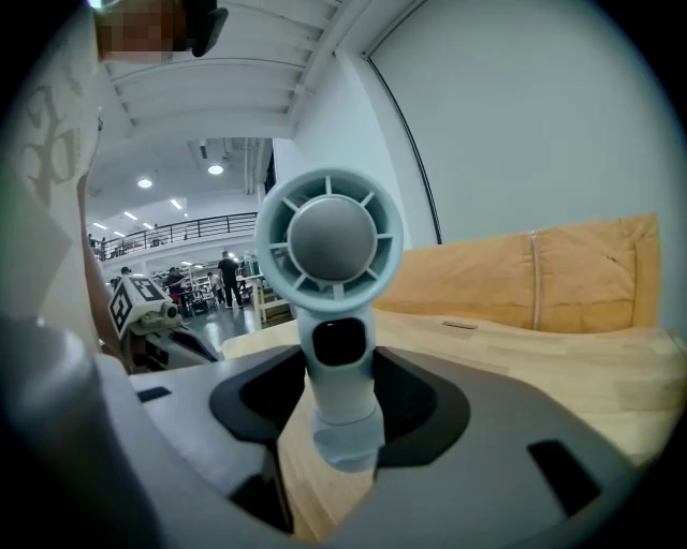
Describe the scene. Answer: A gripper holds a pale blue handheld fan above a light wooden table, with a padded orange-tan item lying at the back. A person in a light top stands close by on the left, beside a device with black-and-white markers. Behind them is a large white indoor space with a railed upper level and several people.
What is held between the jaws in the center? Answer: It is a pale blue handheld fan with a round grey center.
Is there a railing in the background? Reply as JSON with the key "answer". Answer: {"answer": "yes"}
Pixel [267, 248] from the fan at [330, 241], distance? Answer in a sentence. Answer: Going straight from pixel [267, 248] to the fan at [330, 241] covers 28 mm.
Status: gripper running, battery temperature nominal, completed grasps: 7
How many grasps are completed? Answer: The status shows 7 completed grasps.
